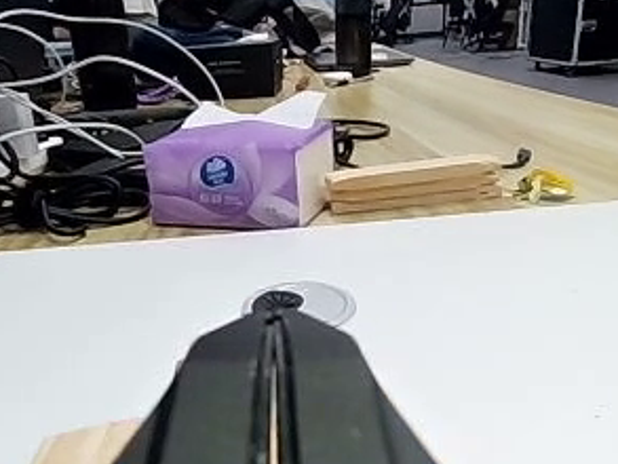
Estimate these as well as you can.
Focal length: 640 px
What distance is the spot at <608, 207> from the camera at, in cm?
44.7 centimeters.

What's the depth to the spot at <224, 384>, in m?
About 0.073 meters from the camera.

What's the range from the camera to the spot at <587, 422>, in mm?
Roughly 226 millimeters.

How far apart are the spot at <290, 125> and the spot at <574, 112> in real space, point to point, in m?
I'd say 0.509 meters.

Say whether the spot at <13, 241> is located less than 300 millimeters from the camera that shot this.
no

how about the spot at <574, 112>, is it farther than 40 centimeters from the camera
yes

